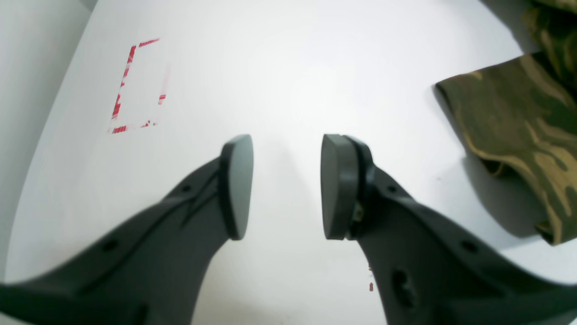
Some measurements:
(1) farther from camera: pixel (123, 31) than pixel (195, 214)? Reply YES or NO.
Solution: YES.
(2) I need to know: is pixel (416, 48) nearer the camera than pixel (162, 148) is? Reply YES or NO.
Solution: YES.
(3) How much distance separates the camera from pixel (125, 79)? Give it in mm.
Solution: 349 millimeters.
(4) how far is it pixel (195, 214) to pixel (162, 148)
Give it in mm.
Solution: 233 millimeters.
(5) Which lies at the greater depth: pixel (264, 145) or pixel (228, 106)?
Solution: Pixel (228, 106).
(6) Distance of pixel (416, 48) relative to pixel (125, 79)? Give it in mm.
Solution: 375 millimeters.
